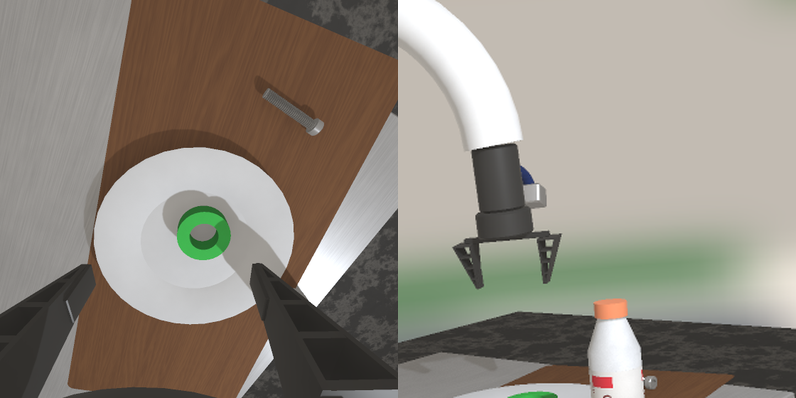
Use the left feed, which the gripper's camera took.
What's the camera depth reading for the roll of tape in centimeters? Roughly is fine.
24 cm
is the roll of tape on the gripper's right side
yes
